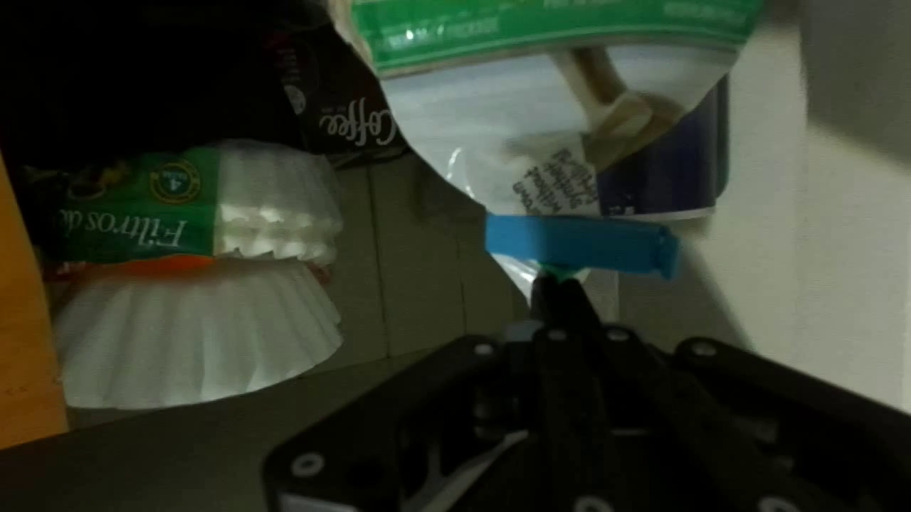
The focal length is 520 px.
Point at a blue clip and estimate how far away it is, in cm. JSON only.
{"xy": [576, 243], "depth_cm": 15.3}
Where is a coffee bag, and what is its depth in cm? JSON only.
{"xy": [349, 107], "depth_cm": 30.8}
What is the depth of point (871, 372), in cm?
22.0
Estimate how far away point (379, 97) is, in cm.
31.6
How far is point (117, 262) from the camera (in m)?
0.193
